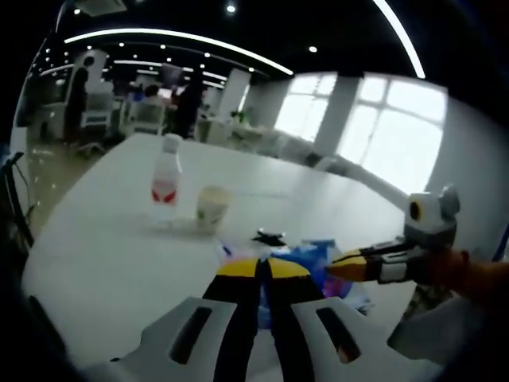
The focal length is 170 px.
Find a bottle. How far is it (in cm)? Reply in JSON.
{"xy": [169, 170], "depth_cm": 24.5}
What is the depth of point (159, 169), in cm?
23.7
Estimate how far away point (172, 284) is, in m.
0.190
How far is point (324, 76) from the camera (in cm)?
307.9
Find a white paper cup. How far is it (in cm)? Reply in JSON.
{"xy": [209, 208], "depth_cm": 29.3}
